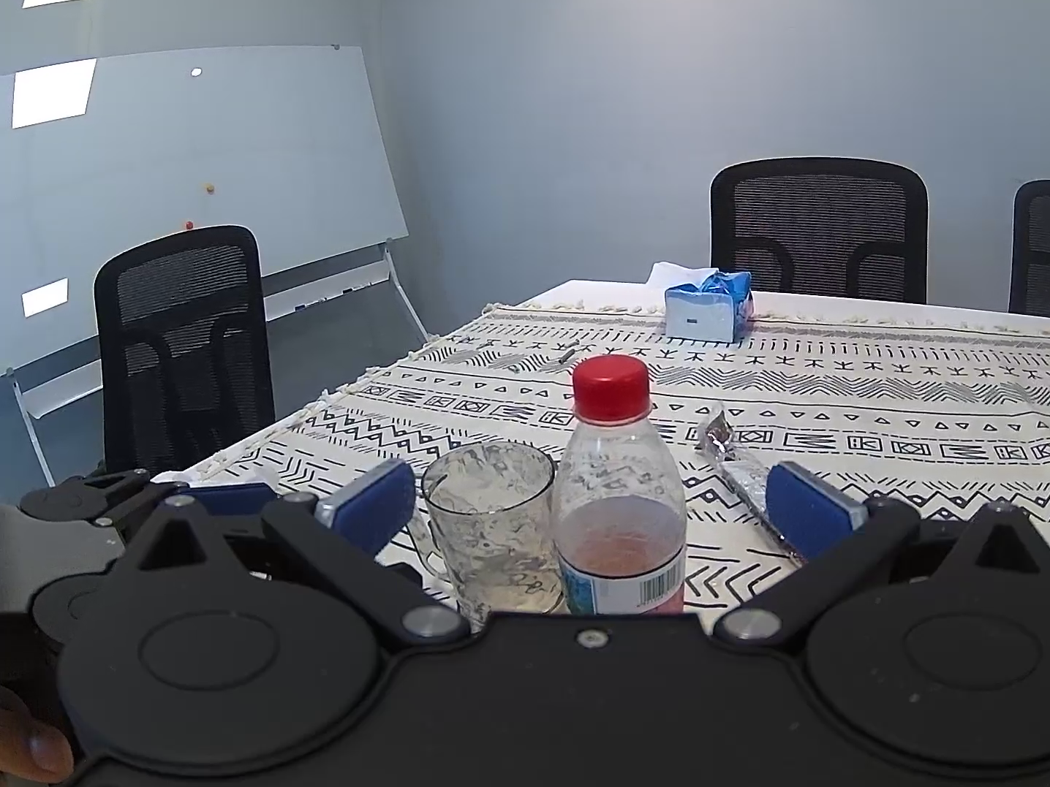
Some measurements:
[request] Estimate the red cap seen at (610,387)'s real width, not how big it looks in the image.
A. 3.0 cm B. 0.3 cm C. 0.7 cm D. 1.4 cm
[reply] A
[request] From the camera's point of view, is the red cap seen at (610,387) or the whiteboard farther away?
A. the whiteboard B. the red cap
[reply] A
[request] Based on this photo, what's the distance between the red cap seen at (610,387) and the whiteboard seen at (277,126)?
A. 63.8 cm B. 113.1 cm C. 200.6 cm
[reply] C
